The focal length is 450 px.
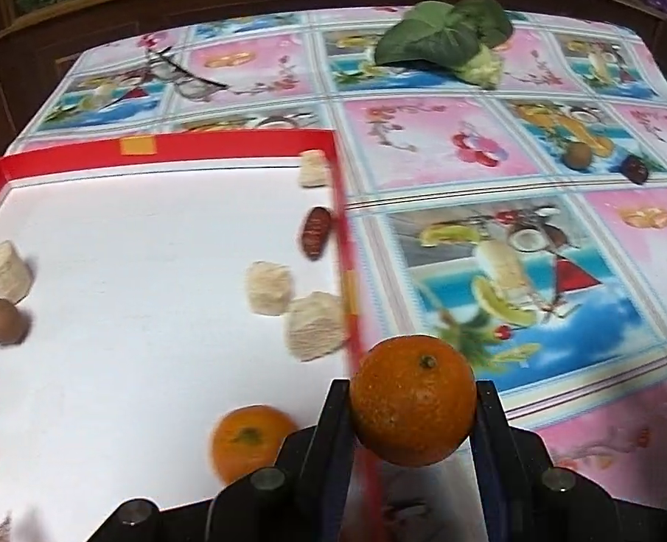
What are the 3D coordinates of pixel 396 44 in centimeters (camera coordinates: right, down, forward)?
(5.1, -20.8, 37.7)

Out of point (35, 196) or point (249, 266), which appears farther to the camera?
point (35, 196)

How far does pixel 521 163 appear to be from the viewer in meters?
0.292

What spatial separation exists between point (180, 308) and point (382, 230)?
0.114 m

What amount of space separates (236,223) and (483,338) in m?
0.141

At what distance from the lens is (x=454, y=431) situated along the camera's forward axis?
99 mm

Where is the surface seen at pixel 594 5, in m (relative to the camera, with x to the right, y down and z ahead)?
(0.754, -0.827, 1.042)

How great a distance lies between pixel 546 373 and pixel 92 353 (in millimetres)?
204

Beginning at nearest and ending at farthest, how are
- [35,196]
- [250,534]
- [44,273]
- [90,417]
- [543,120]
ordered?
[250,534] → [90,417] → [44,273] → [35,196] → [543,120]

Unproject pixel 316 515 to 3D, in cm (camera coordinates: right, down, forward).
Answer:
(-0.4, 4.3, 7.3)

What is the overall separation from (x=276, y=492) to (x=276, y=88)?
1.174 ft

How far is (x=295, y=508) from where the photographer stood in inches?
2.97

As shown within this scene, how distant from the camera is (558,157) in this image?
0.299m

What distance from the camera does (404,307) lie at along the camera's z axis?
211 millimetres

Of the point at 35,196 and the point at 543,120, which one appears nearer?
the point at 35,196

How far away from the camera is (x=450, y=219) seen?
25.2cm

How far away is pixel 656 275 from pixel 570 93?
0.833ft

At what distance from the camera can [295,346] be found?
0.594ft

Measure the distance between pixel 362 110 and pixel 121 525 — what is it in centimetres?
32.8

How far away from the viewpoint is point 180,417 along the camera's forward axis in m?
0.167

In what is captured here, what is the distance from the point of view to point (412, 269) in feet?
0.744

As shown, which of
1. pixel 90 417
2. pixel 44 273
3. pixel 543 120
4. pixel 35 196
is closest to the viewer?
pixel 90 417

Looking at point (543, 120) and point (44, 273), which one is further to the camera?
point (543, 120)
